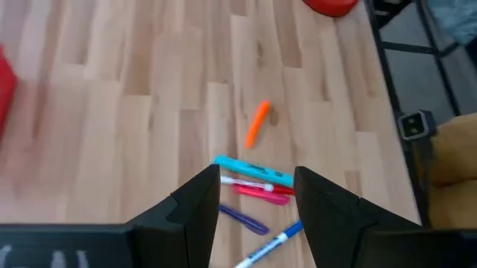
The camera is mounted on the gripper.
Looking at the blue marker at (295, 228), you'd find the gripper off to the left in this shot.
the location of the pink marker at (279, 199) relative to the blue marker at (295, 228), in camera left/right, up/down, forward/back: 2.3 centimeters left, 4.0 centimeters up and 0.6 centimeters forward
